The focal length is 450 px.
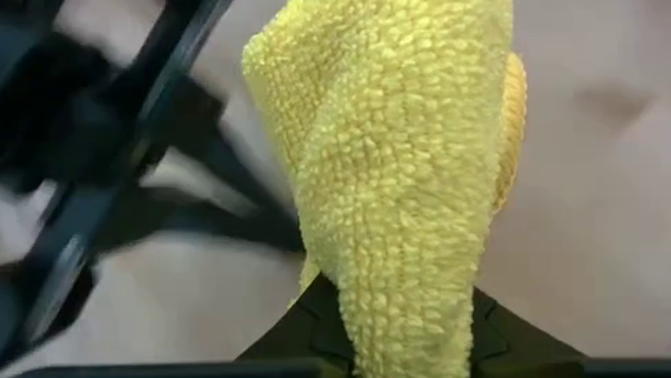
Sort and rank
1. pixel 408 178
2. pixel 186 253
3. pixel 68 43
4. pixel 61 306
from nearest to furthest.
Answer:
1. pixel 408 178
2. pixel 68 43
3. pixel 61 306
4. pixel 186 253

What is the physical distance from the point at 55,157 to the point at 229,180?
0.190 ft

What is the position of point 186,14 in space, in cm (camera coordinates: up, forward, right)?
(6.4, 16.5, -5.4)

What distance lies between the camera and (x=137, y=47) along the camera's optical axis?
34.8 centimetres

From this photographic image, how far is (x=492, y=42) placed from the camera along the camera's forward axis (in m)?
0.071

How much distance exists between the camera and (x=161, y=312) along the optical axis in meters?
0.252

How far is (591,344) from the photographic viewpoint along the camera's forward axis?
13.1cm

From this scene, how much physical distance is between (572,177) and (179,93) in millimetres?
136

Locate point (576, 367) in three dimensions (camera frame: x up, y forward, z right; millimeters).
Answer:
(-15, 36, 20)

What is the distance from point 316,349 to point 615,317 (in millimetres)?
111

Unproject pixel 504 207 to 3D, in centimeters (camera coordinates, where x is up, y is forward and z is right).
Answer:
(-0.7, 15.6, 6.0)

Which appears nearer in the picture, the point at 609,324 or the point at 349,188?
the point at 349,188

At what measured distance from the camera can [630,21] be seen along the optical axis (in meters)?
0.146

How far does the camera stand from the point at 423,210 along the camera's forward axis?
0.222ft

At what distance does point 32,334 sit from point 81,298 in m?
0.030

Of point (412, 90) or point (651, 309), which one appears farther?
point (651, 309)

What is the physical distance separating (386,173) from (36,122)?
13.7 centimetres

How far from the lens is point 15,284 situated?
0.160 metres

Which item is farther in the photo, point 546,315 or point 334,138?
point 546,315

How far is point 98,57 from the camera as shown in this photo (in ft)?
0.527

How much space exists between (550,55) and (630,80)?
28 mm

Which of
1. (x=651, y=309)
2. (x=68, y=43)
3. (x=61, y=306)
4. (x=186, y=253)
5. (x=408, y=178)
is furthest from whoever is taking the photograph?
(x=186, y=253)

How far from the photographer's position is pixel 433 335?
6.3 centimetres
